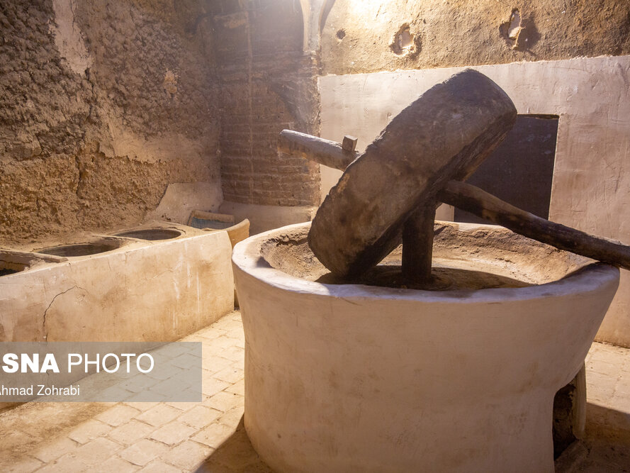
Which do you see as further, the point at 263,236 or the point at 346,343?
the point at 263,236

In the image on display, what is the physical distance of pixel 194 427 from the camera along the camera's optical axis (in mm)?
2787

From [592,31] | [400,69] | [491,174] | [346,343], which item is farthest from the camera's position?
[491,174]

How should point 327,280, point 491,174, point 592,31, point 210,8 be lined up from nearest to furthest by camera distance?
point 327,280
point 592,31
point 210,8
point 491,174

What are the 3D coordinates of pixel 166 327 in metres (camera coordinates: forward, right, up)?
(3.96, -1.30, -0.80)

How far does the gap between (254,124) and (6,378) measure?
369cm

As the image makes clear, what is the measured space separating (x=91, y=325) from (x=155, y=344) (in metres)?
0.65

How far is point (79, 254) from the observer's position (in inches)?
155

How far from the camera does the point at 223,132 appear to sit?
5793 millimetres

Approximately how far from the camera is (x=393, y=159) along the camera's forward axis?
6.36 feet

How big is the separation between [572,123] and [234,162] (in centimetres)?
374

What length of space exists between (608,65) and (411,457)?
3.47m

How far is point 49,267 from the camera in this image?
122 inches

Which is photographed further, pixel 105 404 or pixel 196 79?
pixel 196 79

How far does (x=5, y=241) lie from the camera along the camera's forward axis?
378cm

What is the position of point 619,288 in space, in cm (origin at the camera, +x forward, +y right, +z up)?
(394, 263, -45)

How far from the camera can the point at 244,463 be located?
247cm

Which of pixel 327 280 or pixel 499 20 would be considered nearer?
pixel 327 280

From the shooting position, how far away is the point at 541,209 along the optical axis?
25.2 ft

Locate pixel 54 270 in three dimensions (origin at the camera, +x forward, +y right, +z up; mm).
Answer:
(3116, -1812, -236)

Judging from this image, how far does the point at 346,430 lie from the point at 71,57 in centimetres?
394

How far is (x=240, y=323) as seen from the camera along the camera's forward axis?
4405 mm

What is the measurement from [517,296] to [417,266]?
23.7 inches
